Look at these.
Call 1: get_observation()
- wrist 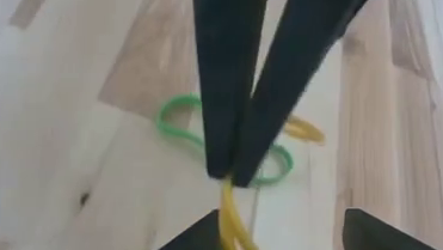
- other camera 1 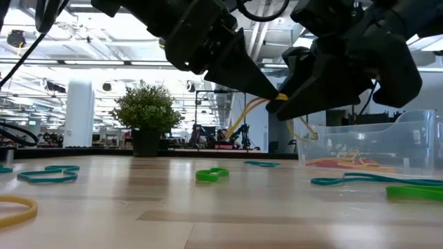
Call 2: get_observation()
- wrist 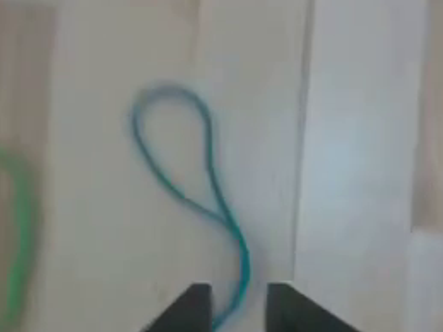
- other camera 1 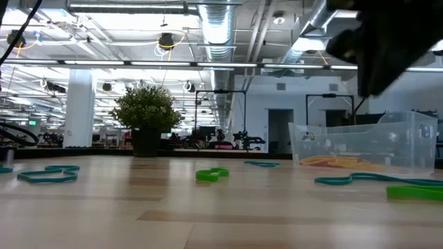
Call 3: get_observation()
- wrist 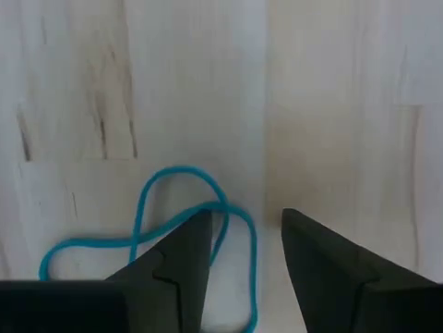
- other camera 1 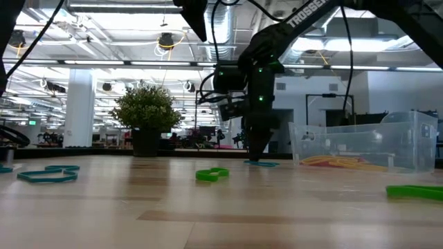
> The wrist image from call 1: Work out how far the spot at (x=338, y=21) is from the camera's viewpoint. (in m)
approx. 0.078 metres
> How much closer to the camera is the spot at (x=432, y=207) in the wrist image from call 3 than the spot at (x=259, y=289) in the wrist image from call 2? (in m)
0.096 metres
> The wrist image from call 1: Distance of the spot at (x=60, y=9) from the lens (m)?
approx. 0.219 metres
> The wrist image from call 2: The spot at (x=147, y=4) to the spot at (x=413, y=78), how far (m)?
approx. 0.105 metres
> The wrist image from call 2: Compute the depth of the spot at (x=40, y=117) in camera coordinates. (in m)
approx. 0.202 metres
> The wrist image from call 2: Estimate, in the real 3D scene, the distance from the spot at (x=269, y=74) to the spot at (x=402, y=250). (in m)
approx. 0.084 metres
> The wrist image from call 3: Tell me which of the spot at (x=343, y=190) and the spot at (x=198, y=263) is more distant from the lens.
the spot at (x=343, y=190)
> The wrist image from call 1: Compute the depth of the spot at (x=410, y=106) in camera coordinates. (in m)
approx. 0.267 metres
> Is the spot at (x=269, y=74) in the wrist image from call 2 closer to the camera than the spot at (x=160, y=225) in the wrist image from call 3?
no
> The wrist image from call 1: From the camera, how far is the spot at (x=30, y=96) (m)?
approx. 0.187 metres
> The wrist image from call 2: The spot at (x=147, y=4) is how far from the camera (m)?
approx. 0.212 metres
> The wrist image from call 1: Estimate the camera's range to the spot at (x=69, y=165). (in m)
approx. 0.175 metres
